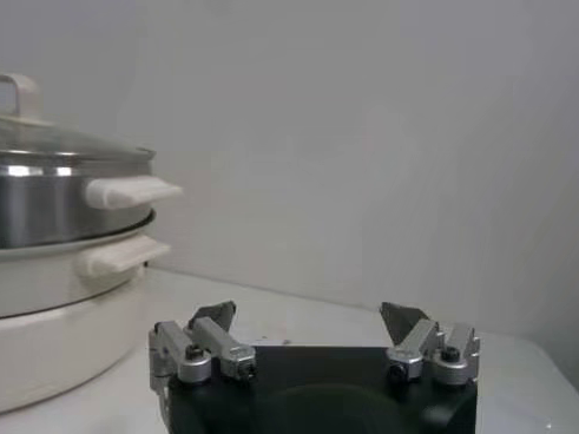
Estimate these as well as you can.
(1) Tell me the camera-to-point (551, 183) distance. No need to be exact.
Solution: Approx. 51 centimetres
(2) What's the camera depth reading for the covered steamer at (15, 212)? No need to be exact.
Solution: Approx. 28 centimetres
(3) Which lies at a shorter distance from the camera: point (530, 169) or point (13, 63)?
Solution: Point (530, 169)
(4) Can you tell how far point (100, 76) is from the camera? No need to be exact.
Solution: Approx. 67 centimetres
